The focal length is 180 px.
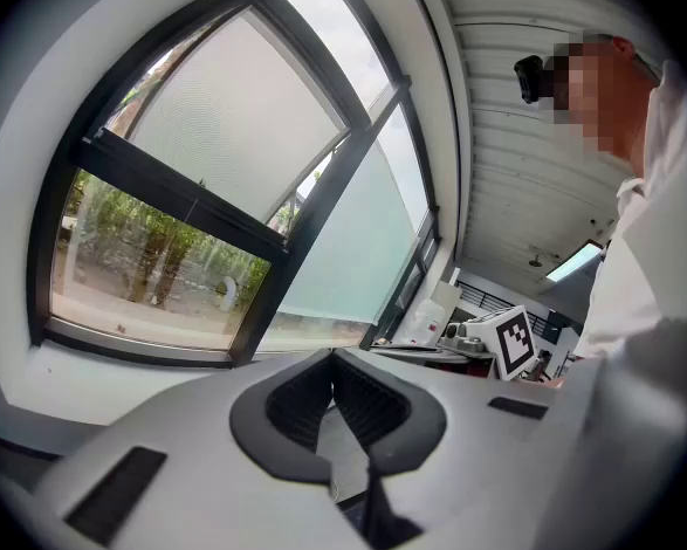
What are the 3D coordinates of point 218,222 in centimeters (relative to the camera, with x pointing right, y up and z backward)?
(-43.0, 17.7, -50.8)

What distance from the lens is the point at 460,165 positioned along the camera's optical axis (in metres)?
1.452

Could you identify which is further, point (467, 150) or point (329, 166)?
point (467, 150)

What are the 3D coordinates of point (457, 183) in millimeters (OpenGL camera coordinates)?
(1255, 981, -1619)

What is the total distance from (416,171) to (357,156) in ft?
3.762

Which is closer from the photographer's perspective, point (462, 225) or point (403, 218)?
point (403, 218)

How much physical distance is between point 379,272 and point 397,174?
91.6cm

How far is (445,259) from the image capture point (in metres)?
2.803

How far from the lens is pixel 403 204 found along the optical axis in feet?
5.138

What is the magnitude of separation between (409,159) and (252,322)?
1799 millimetres

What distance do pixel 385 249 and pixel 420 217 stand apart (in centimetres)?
92.5

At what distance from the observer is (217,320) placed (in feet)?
2.515

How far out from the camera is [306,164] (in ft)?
2.820

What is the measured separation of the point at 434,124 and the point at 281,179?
1371 mm

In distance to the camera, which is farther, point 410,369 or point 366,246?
point 366,246

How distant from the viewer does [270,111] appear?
0.583 m

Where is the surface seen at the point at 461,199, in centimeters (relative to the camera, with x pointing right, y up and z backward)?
(150.8, 93.0, -191.0)

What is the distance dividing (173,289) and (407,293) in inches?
104.16

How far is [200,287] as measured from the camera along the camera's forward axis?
672mm

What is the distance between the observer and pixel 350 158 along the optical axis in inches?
30.55

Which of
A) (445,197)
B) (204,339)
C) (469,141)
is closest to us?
(204,339)

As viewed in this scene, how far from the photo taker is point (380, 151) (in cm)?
106.2

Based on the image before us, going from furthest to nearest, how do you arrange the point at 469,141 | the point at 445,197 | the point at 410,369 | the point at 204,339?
the point at 445,197, the point at 469,141, the point at 204,339, the point at 410,369
